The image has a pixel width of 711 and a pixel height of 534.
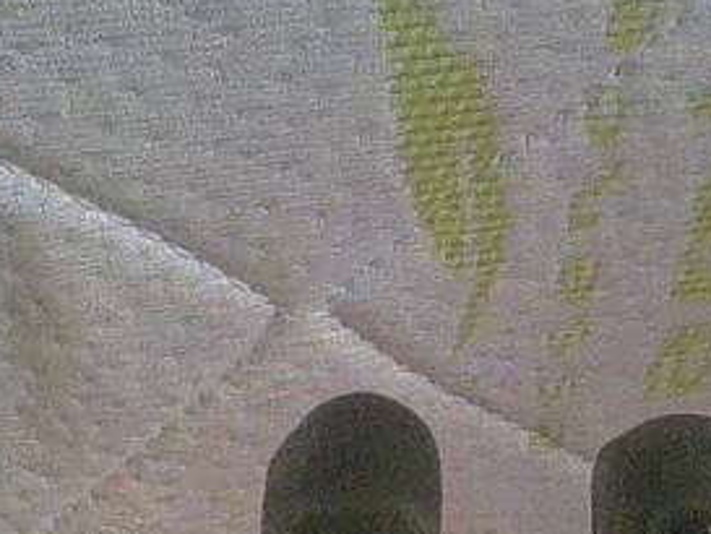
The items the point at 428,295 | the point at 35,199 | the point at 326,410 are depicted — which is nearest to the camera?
the point at 326,410

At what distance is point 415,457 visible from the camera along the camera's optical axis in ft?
0.32

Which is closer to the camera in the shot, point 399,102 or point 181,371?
point 399,102

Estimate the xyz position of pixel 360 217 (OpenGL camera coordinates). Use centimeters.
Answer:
(0.1, 0.6, -14.2)

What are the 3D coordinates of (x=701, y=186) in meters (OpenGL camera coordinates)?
(0.049, 0.011, -0.149)

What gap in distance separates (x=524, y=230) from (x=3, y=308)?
71 mm

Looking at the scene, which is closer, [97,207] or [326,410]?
[326,410]

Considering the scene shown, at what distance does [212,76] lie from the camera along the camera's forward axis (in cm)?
12.7

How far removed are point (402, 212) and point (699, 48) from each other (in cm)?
4.3

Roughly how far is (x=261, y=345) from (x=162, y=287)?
0.058ft

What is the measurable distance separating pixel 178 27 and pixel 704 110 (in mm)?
69

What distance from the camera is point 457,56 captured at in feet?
0.43

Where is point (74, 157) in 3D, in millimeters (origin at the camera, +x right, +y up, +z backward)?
(-33, 13, -130)

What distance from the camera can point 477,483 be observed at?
185mm

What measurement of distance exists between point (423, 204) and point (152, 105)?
0.04 m

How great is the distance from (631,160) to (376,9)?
0.04m

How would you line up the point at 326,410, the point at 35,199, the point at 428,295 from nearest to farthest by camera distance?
the point at 326,410
the point at 35,199
the point at 428,295

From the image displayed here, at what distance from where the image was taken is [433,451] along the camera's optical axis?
0.10 m

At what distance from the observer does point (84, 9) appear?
0.12m

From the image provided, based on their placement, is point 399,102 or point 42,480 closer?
point 399,102

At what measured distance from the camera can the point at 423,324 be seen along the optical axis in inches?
6.18

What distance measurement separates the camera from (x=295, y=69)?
5.03 inches

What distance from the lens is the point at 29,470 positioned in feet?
0.53
